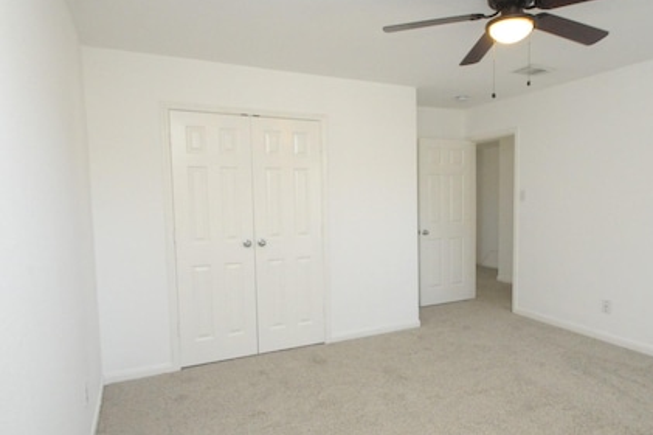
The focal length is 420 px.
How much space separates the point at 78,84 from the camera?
2.96 metres

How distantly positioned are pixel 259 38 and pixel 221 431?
2538 millimetres

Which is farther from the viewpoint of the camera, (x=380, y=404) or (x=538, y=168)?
(x=538, y=168)

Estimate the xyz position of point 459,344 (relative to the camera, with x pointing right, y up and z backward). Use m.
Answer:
(1.26, -1.17, -3.77)

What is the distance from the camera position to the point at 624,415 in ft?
7.89

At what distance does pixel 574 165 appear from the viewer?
3.90 meters

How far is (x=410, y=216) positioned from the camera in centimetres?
427

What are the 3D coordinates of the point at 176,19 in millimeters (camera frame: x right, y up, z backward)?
(-894, 1208, -2692)

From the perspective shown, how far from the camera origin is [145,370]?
344 cm

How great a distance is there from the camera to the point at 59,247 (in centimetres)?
193

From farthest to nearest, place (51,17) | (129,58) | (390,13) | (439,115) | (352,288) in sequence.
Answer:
(439,115)
(352,288)
(129,58)
(390,13)
(51,17)

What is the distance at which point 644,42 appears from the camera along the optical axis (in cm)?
283

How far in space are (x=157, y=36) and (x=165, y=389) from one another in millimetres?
2469

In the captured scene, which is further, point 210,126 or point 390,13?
point 210,126

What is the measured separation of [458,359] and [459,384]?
18.4 inches

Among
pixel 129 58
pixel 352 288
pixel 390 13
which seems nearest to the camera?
pixel 390 13

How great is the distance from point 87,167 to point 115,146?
0.25 m

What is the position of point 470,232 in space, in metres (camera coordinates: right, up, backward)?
(1.90, -0.19, -5.28)

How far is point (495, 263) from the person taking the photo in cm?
717

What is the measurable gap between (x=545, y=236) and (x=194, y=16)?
380 cm

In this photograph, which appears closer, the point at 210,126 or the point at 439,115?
the point at 210,126

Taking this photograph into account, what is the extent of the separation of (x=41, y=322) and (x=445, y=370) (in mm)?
2695

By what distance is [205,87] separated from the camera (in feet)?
11.5
